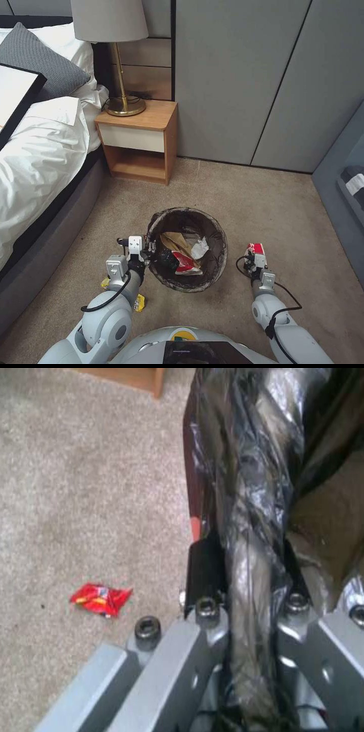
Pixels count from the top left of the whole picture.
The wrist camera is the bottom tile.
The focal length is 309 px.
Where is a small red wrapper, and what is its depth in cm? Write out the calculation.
Pixel: (100, 599)
Edge pixels: (72, 595), (124, 603)
Apparent span = sqrt((124 - 72)^2 + (603 - 595)^2) = 53 px
Actual span: about 7.1 cm
Depth = focal length * actual span / apparent span = 309 * 7.1 / 53 = 41.4 cm
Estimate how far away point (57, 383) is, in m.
0.644
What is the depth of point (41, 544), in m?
0.463
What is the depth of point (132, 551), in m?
0.492
